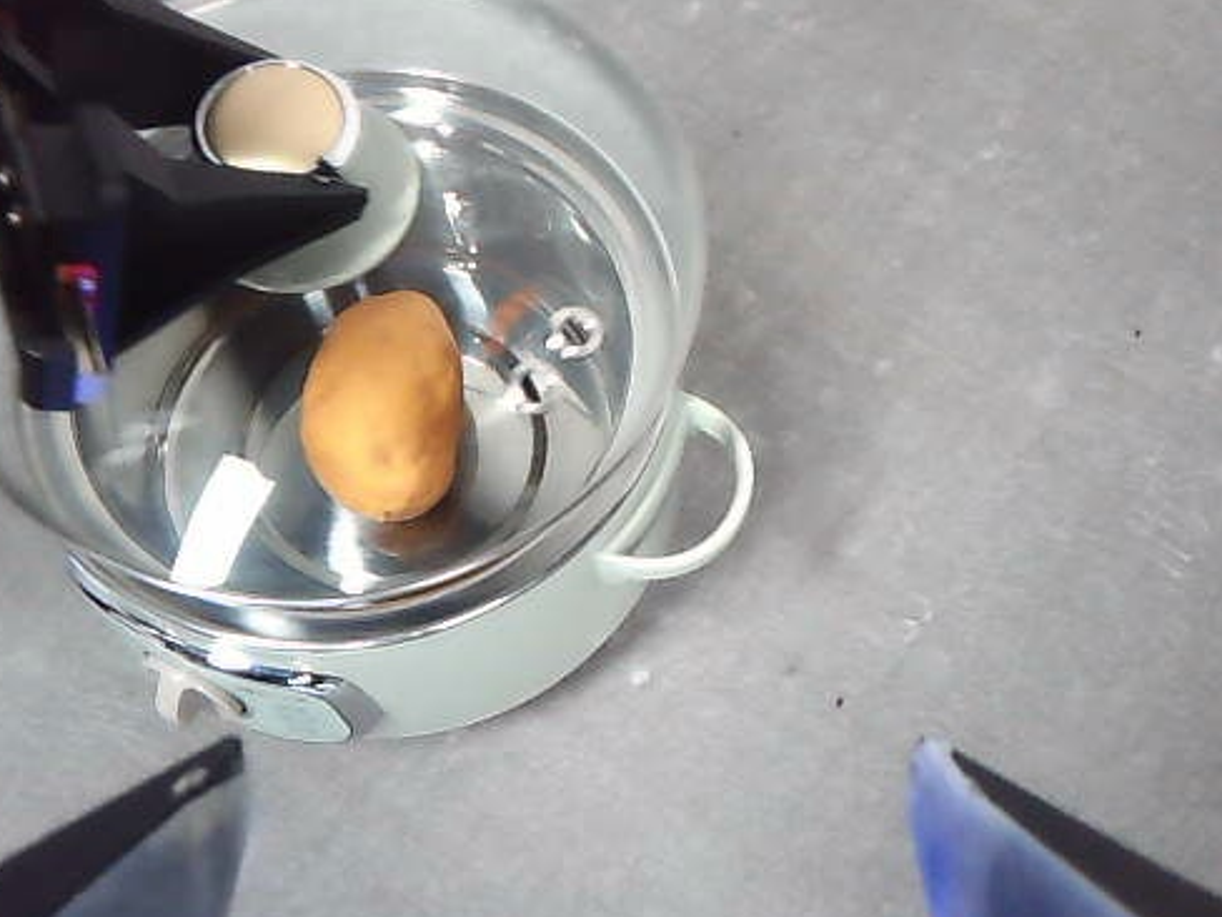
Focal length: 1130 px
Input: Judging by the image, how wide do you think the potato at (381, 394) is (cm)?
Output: The physical width of the potato at (381, 394) comes out to 6.1 centimetres.
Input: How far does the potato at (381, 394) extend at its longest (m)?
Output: At its longest, the potato at (381, 394) measures roughly 0.090 metres.
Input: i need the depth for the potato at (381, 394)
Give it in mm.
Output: The estimated depth of the potato at (381, 394) from the camera is 423 millimetres.
